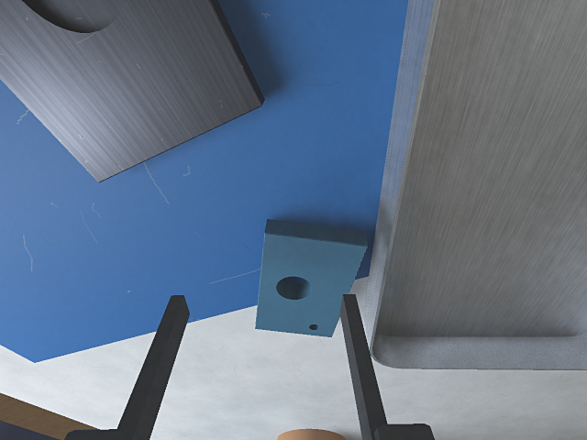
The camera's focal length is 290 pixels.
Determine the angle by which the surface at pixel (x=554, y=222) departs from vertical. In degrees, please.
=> 90
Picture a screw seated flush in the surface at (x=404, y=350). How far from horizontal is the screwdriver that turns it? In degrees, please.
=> 0
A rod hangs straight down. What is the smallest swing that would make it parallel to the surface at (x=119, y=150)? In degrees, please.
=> 90
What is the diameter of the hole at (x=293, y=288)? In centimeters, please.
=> 2
